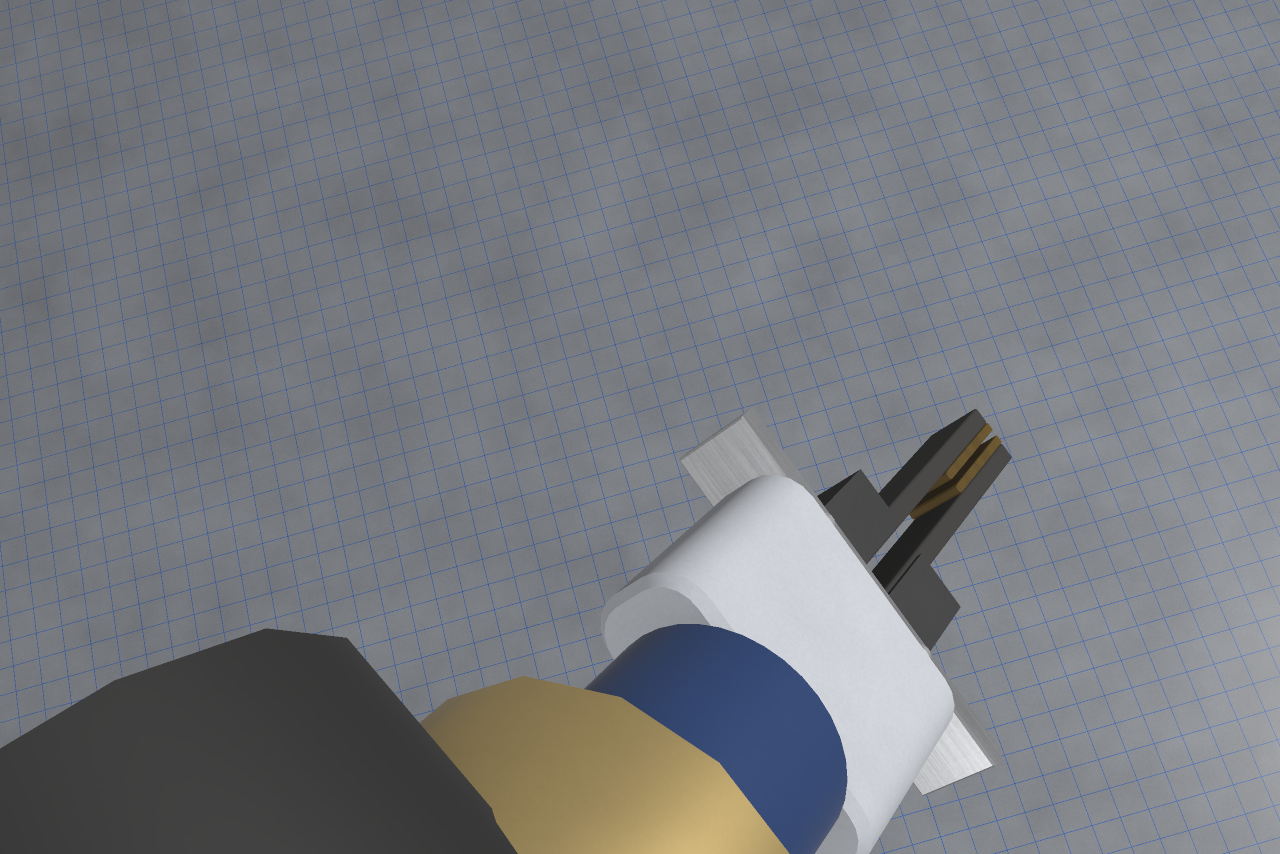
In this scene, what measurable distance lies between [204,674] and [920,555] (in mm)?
195

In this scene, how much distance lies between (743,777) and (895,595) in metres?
0.09

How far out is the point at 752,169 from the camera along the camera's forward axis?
2.725 ft

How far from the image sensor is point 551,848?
18.6cm

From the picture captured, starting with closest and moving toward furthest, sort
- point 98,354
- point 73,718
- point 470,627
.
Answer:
1. point 73,718
2. point 470,627
3. point 98,354

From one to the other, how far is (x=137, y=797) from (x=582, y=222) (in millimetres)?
693

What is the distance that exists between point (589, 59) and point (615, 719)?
708mm

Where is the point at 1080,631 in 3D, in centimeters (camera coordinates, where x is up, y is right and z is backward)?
(-10.2, 21.9, -72.3)

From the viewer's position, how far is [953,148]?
0.82m

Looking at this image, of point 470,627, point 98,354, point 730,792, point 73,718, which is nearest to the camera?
point 73,718

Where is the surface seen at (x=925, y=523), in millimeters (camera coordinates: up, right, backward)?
(-23, 69, -350)

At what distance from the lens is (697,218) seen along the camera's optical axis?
822mm

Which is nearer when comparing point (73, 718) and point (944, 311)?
point (73, 718)

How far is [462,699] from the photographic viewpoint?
0.23 m

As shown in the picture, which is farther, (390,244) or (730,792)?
(390,244)

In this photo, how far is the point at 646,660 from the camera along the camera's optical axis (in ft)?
0.82

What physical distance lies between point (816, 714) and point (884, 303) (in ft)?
1.86

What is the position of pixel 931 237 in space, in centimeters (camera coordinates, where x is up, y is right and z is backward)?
(10.5, 16.2, -80.6)

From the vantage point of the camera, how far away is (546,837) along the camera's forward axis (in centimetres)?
18.7

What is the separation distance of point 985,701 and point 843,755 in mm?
488

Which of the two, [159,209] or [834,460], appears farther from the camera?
[159,209]

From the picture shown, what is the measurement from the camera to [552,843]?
0.613 ft

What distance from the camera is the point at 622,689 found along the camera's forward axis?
0.24 metres
